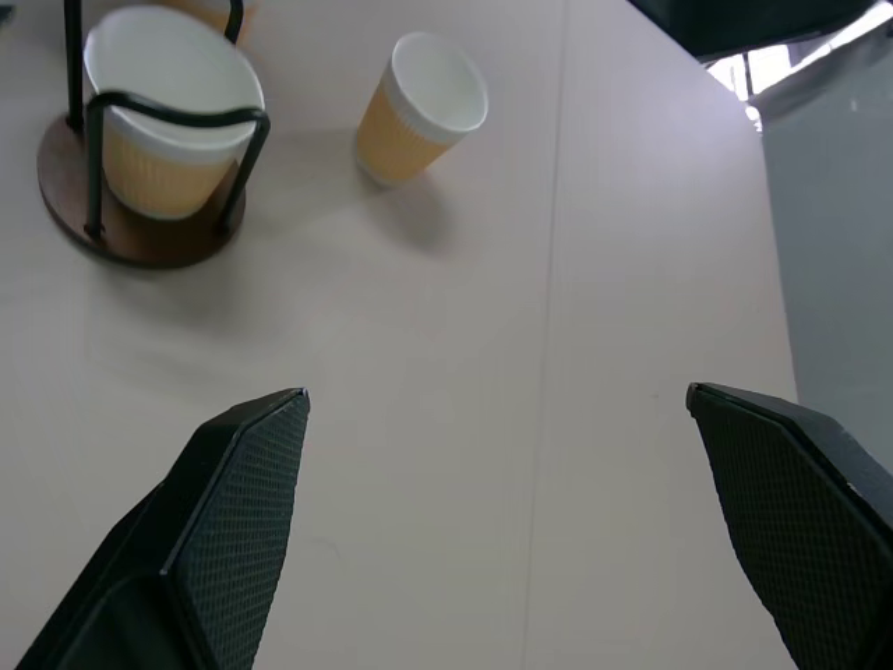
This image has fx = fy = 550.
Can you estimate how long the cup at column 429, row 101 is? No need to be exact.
10 cm, roughly.
